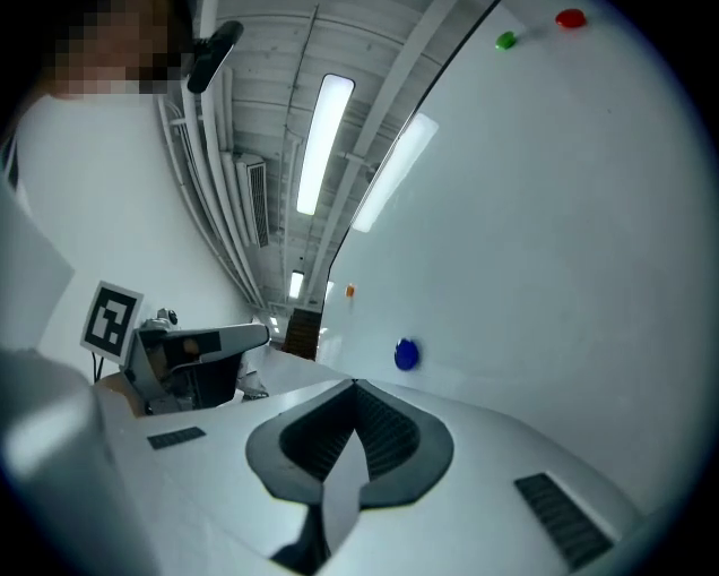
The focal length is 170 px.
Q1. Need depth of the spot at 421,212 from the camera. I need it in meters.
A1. Approximately 0.184 m.

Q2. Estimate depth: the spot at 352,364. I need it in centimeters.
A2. Approximately 27.5 cm.

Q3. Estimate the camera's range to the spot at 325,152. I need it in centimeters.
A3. Approximately 106.1 cm.

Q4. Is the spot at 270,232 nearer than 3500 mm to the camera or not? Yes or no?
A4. Yes.

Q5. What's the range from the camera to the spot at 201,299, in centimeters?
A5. Approximately 214.5 cm.

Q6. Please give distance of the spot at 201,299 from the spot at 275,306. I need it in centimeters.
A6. Approximately 202.4 cm.

